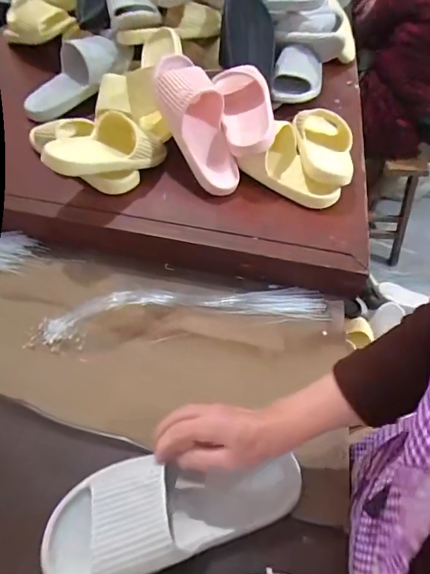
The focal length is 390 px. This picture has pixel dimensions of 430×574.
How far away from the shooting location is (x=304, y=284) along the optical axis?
638mm

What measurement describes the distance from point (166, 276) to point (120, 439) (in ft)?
0.891

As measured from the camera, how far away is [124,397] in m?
0.536

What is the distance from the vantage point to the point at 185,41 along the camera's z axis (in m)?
0.852

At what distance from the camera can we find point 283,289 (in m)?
0.630

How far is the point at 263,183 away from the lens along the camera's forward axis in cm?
68.9

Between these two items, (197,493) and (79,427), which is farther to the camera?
(79,427)

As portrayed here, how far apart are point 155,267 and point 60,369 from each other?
0.222 meters

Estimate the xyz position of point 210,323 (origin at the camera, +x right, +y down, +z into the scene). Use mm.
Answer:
(-7, 55, 588)

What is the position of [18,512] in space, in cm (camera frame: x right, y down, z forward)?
(-21.9, 25.2, 43.6)

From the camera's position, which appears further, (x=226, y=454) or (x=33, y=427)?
(x=33, y=427)

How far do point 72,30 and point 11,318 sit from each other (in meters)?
0.679

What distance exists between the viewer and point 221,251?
0.616 metres

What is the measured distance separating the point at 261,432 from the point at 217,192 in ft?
1.372

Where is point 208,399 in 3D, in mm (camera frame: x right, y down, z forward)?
(-9, 157, 547)

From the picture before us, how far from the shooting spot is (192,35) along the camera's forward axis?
2.754 feet

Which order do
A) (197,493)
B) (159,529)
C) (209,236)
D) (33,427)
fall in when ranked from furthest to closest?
(209,236) > (33,427) > (197,493) > (159,529)

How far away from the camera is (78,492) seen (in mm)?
420

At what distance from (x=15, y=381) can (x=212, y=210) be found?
0.411 meters

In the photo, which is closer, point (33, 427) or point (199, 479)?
point (199, 479)

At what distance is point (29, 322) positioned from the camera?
1.982 ft

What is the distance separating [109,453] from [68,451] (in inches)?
2.04

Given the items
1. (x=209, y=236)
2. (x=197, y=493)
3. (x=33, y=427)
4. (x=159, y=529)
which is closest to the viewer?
(x=159, y=529)
